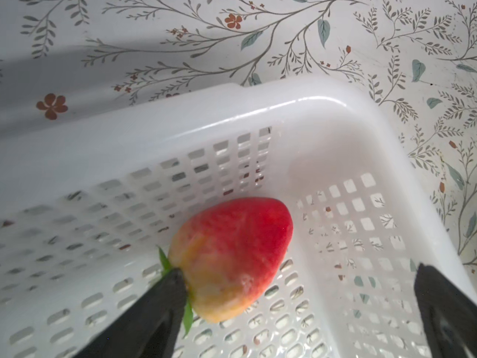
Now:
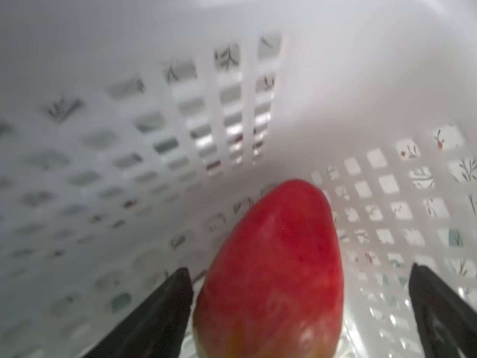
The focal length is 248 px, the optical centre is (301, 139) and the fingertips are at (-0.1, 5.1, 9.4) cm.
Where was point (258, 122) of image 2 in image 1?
[261, 167]
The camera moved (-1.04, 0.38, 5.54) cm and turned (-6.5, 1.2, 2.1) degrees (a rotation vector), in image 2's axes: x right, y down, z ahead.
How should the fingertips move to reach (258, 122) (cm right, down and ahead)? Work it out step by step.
Same point in image 1: (261, 167)
Lens distortion: small, but non-square pixels can throw off triangulation
Depth ≈ 8.8 cm
Right of the camera = (x − centre x) × depth ÷ focal length = (258 − 301) × 8.8 ÷ 248 = -1.5 cm
Down from the camera = (y − centre y) × depth ÷ focal length = (122 − 139) × 8.8 ÷ 248 = -0.6 cm
Offset = (right, down, depth) − fingertips = (-1.5, -0.6, 8.8) − (-0.1, 5.1, 9.4) = (-1.4, -5.7, -0.6) cm
Is that point where the fingertips would close? no
